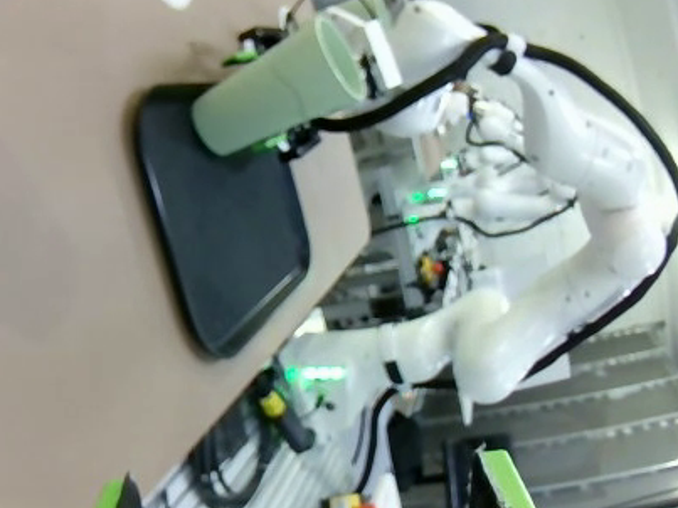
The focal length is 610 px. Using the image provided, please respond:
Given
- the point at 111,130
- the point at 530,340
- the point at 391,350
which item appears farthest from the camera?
the point at 391,350

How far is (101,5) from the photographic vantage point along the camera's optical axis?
0.473 meters

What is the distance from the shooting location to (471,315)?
3.236ft

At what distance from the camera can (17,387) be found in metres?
0.327

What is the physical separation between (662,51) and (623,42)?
0.426 meters

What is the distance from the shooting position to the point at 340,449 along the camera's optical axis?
1245 mm

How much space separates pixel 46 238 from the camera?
0.376 meters

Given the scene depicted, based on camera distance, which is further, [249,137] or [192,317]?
[249,137]

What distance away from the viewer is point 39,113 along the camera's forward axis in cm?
38.5

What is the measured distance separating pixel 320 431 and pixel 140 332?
69.4 centimetres

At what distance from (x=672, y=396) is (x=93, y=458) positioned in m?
4.840

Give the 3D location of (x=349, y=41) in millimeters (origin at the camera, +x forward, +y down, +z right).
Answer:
(669, -241, 15)

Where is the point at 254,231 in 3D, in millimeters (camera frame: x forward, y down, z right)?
(687, -26, -94)

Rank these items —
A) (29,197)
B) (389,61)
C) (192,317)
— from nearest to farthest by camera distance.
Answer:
(29,197) → (192,317) → (389,61)

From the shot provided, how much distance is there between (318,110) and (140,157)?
17.1cm

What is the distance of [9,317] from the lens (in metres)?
0.332

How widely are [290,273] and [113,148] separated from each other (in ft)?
1.124

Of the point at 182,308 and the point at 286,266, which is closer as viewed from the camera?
the point at 182,308

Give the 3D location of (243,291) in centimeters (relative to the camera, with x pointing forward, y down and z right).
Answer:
(63.8, 4.0, -10.0)

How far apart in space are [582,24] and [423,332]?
399.9 centimetres

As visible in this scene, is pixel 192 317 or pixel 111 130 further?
pixel 192 317

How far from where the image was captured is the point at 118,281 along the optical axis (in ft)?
1.456

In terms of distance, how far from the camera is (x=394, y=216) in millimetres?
2490
